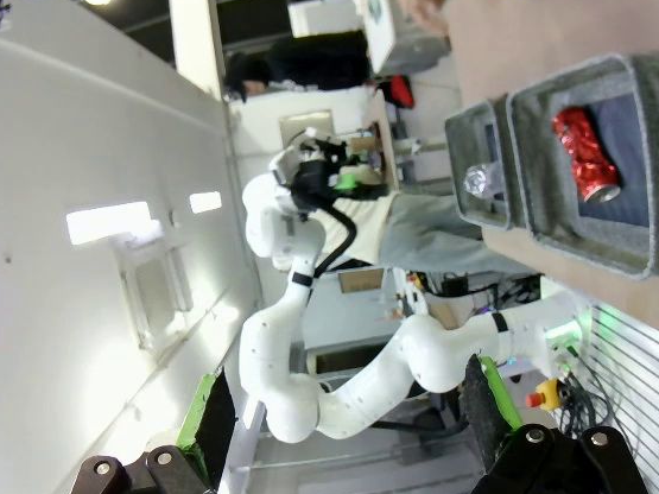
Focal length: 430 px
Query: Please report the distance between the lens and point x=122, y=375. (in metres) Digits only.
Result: 2.308
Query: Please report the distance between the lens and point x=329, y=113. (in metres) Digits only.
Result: 6.150
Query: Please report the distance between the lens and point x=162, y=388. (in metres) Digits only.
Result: 2.710
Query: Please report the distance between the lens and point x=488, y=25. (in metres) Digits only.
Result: 0.722
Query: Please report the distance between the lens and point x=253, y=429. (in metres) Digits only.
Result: 4.144
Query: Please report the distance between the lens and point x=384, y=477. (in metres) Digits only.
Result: 3.604
